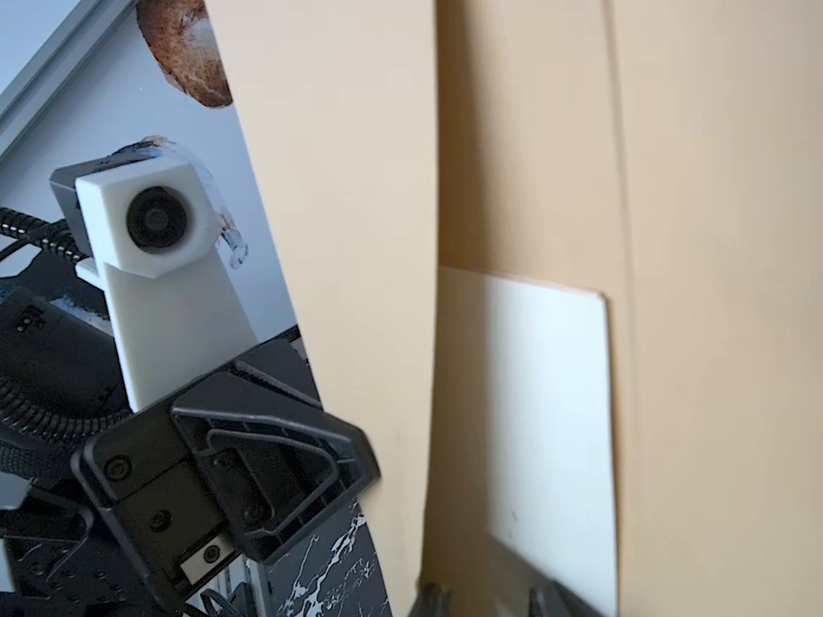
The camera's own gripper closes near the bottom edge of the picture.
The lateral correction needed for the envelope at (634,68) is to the right.
